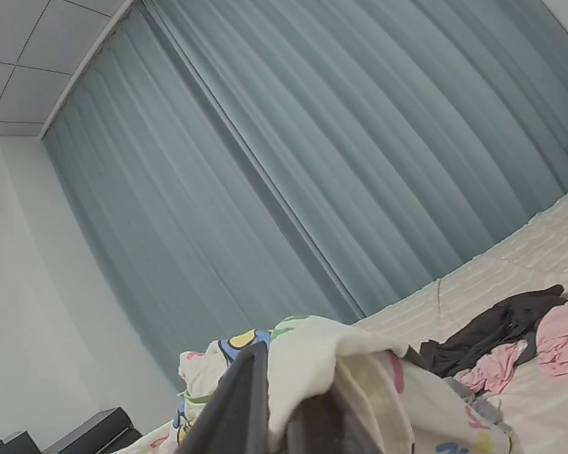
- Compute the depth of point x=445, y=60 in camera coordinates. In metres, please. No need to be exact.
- 1.30 metres.
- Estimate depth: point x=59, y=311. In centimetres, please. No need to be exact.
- 205 centimetres.
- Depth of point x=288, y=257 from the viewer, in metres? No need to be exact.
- 1.80 metres.
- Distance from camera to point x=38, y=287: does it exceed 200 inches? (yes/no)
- No.
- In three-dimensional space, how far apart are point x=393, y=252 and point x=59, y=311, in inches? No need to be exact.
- 90 inches.
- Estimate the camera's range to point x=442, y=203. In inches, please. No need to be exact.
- 57 inches.
